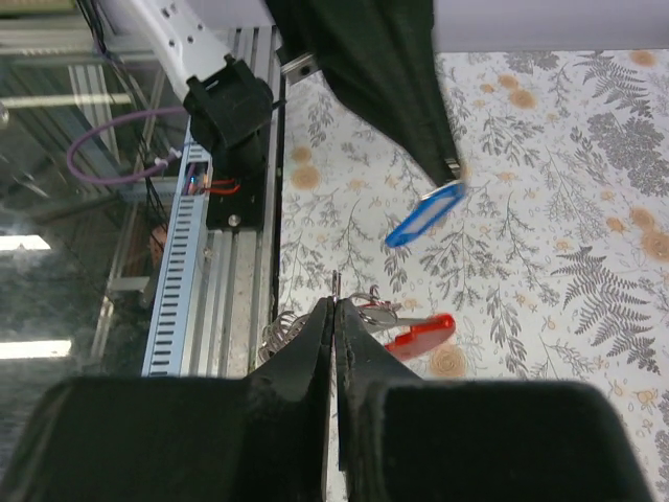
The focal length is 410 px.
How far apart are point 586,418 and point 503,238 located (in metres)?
0.504

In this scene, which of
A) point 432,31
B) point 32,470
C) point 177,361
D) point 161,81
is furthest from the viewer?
point 161,81

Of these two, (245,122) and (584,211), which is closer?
(245,122)

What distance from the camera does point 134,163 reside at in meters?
0.559

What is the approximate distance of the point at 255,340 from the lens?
44.3 centimetres

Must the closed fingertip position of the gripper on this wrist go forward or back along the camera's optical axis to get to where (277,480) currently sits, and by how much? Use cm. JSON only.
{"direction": "back", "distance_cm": 10.9}

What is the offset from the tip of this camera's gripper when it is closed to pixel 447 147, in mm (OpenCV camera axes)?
(44, -61, 12)

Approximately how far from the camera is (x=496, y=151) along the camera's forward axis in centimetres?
56.7

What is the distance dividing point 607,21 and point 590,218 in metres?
0.421

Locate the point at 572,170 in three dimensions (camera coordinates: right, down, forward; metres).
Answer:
(0.318, -0.115, 0.550)

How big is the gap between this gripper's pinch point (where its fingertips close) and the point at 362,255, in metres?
0.343

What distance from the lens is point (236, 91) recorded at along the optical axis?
1.373 feet

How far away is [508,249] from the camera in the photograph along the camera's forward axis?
49.5 centimetres

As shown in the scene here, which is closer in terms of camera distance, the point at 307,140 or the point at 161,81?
the point at 307,140

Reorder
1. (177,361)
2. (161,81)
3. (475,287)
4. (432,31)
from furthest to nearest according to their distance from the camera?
(161,81) > (475,287) > (177,361) > (432,31)

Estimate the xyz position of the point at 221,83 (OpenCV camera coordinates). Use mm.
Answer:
(-119, -175, 412)

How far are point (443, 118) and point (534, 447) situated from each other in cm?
14.6

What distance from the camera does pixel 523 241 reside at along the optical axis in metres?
0.500

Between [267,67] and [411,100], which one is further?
[267,67]

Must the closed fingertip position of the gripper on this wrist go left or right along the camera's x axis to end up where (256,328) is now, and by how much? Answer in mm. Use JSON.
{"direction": "left", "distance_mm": 89}

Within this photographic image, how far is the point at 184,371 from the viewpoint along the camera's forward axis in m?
0.426

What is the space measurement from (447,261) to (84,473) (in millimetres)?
480

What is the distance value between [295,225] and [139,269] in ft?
0.629

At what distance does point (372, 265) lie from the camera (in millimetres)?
485

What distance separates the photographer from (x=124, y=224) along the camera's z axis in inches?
20.12

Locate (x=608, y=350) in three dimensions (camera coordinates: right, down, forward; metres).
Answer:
(0.292, 0.103, 0.437)

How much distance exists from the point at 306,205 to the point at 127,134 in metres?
0.294
